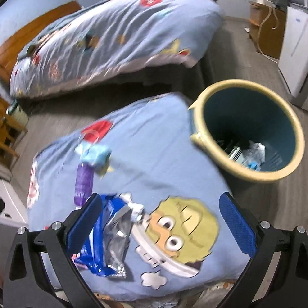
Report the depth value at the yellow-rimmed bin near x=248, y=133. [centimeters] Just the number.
39.7

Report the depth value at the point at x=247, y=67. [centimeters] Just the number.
69.4

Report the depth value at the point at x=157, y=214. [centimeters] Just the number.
23.4

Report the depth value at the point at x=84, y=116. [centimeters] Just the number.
77.5

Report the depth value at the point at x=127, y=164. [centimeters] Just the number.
28.8

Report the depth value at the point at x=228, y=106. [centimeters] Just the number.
35.0

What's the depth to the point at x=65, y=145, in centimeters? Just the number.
34.9

